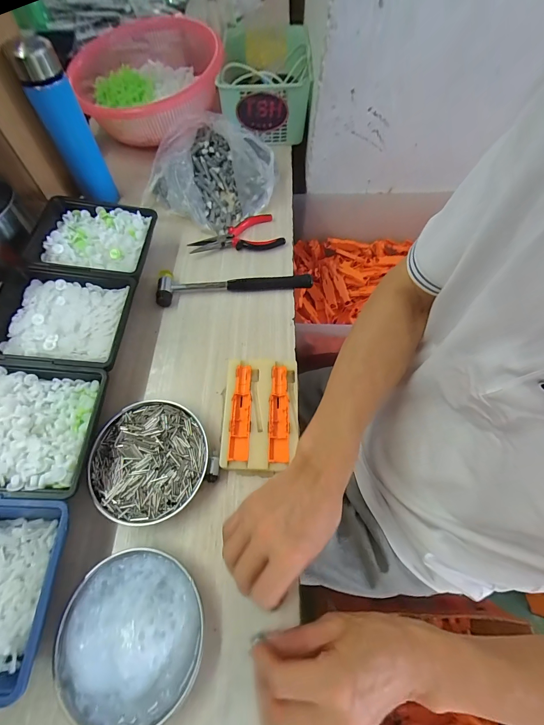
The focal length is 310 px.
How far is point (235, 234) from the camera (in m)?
0.52
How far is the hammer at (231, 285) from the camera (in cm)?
48.0
